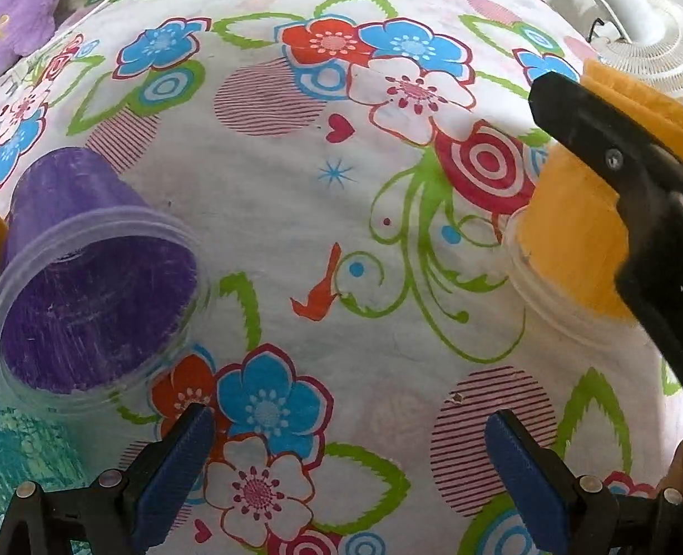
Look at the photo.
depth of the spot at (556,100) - 71 millimeters
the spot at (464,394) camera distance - 118 millimeters
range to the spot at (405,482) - 107 millimeters
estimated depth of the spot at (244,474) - 106 millimeters
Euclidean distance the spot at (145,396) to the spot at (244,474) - 49 millimeters
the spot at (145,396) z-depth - 113 millimeters
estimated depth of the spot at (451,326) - 126 millimeters
